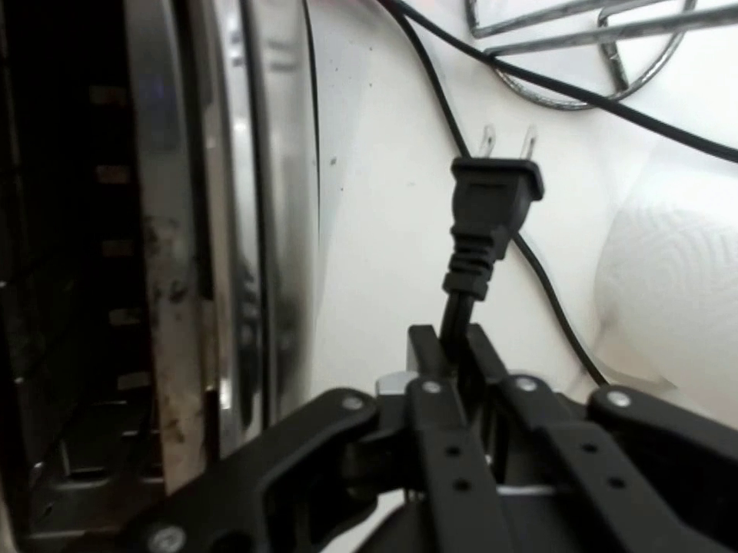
viewer distance to the spot at [463, 263] (centimeters)	15.9
nearest to cam (the spot at [189, 50]|the spot at [701, 319])	spot at [189, 50]
the spot at [193, 268] depth (from camera) (centimeters)	12.1
the spot at [593, 434] camera distance (centimeters)	9.7
more distant of the spot at [263, 153] / the spot at [711, 176]	spot at [711, 176]
the spot at [463, 263] / the spot at [189, 50] distance (centimeters)	8.9
